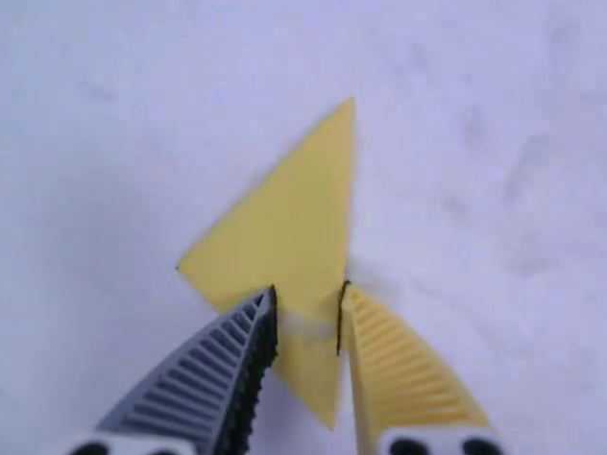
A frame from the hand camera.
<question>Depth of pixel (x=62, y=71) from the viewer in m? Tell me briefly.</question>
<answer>Its depth is about 0.119 metres.</answer>
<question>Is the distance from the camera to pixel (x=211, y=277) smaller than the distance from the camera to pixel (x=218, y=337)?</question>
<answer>no</answer>
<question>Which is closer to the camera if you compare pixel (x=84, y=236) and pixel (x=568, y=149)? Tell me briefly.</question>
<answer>Pixel (x=568, y=149) is closest.</answer>
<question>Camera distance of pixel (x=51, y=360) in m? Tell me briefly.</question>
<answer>About 0.150 metres from the camera.</answer>
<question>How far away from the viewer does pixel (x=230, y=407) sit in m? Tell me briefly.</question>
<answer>Its depth is about 0.086 metres.</answer>
